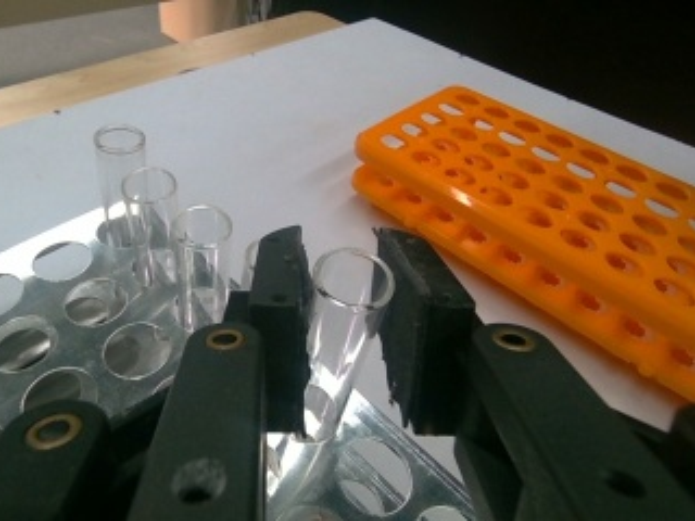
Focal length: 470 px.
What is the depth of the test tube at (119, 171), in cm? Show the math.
Physical span ≈ 4.2 cm
Edge pixels: (119, 124), (119, 246)
Span in the image = 246 - 124 = 122 px
Depth = focal length * physical span / span in the image = 470 * 4.2 / 122 = 16.2 cm
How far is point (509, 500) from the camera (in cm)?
6.6
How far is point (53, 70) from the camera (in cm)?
177.1
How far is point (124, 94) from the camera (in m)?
0.387
